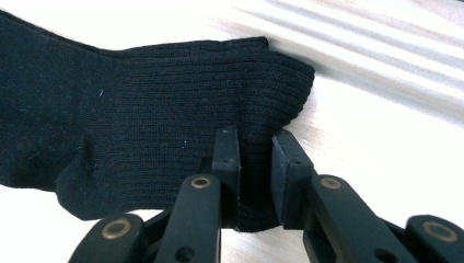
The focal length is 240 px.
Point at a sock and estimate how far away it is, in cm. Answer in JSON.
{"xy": [112, 119], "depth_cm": 12.0}
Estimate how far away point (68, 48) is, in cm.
12.8
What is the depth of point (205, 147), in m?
0.105
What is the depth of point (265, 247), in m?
0.112
